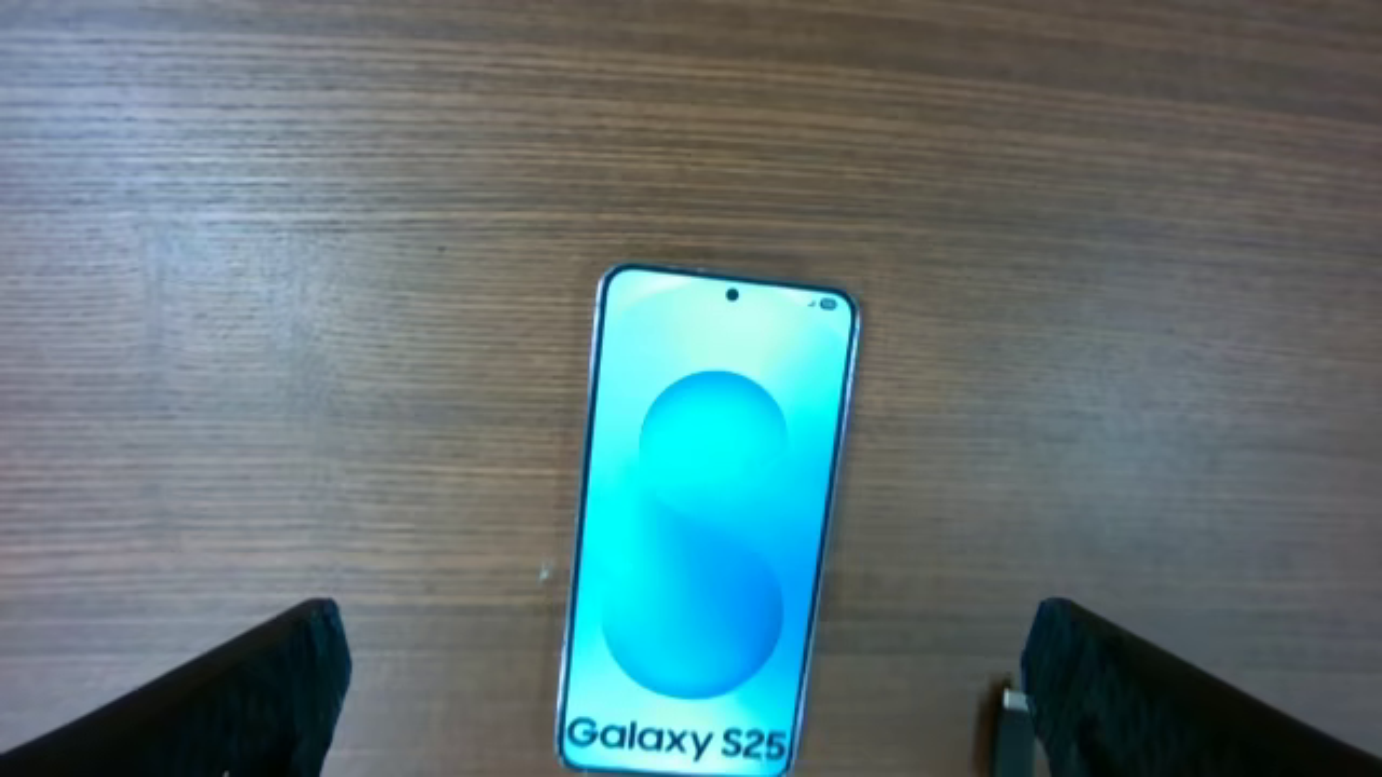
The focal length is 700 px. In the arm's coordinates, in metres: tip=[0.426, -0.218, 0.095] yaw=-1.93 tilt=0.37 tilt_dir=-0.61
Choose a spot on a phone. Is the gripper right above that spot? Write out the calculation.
Phone: pixel (722, 352)
Going straight down, the gripper lands at: (655, 481)
Error right in the image ≈ 0.018 m
Error up in the image ≈ 0.035 m
Image right, in the arm's axes = (cos(yaw), sin(yaw)) = (cos(-1.93), sin(-1.93)) = (-0.352, -0.936)
Image up, in the arm's axes = (-sin(yaw), cos(yaw)) = (0.936, -0.352)
Move = error right * image right + error up * image up = 0.018 * (-0.352, -0.936) + 0.035 * (0.936, -0.352) = (0.026, -0.029) m
Goal = tip + move = (0.426, -0.218) + (0.026, -0.029) = (0.452, -0.247) m
Length of the move = sqrt(0.026^2 + (-0.029)^2) = 0.039 m
Lined up (within 0.02 m)? 0.039 >= 0.02, so no
